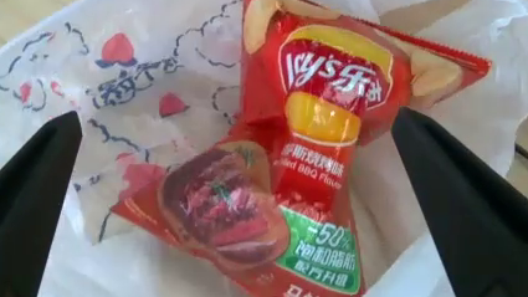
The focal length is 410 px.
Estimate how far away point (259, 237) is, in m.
0.203
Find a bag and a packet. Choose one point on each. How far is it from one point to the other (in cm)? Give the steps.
Bag: at (127, 60), depth: about 28.7 cm
Packet: at (249, 206), depth: about 20.6 cm
Gap in the image plane: about 12.0 cm
Depth gap = 28.7 - 20.6 = 8.1 cm
Straight-line distance = sqrt(gap in the image plane^2 + depth gap^2) = sqrt(12.0^2 + 8.1^2) = 14.5 cm
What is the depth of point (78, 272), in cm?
26.7
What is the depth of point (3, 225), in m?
0.076
